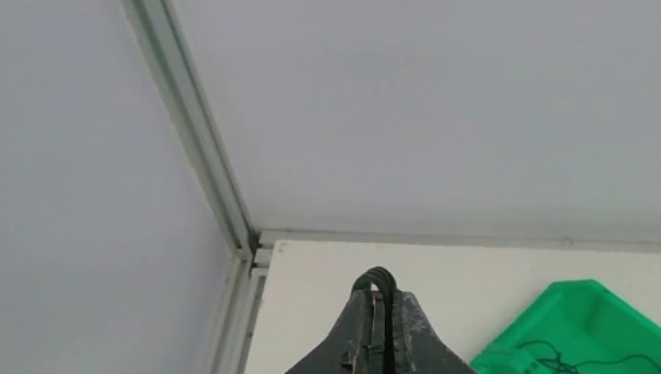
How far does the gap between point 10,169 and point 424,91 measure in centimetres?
34.8

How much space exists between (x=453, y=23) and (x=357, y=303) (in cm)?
42.4

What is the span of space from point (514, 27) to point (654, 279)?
0.347 metres

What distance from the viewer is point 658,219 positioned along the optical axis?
0.637 m

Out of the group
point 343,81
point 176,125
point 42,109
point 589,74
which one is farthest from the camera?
point 176,125

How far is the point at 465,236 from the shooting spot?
0.706 meters

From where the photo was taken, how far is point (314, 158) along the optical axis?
25.74 inches

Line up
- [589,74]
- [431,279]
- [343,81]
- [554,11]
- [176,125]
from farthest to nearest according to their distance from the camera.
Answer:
1. [431,279]
2. [176,125]
3. [343,81]
4. [589,74]
5. [554,11]

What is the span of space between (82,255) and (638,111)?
50.9 cm

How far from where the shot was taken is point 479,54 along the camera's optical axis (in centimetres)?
52.3

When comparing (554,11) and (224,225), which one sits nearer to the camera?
(554,11)

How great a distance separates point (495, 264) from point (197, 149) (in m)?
0.359

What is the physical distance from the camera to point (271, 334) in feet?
2.132

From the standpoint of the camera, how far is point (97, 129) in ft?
1.610

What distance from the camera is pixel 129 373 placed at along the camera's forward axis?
53.8 centimetres

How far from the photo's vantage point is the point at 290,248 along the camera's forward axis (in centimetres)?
72.8

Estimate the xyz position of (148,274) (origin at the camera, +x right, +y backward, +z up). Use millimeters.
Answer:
(-171, -569, -84)

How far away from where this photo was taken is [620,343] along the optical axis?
21.60 inches

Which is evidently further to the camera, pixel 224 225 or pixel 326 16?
pixel 224 225

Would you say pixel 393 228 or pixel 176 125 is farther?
pixel 393 228

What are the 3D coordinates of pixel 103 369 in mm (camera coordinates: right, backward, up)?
(-189, -500, -154)

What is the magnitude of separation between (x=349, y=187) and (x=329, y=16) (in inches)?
8.52

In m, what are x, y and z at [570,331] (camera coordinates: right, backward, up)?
(0.256, -0.588, -0.154)
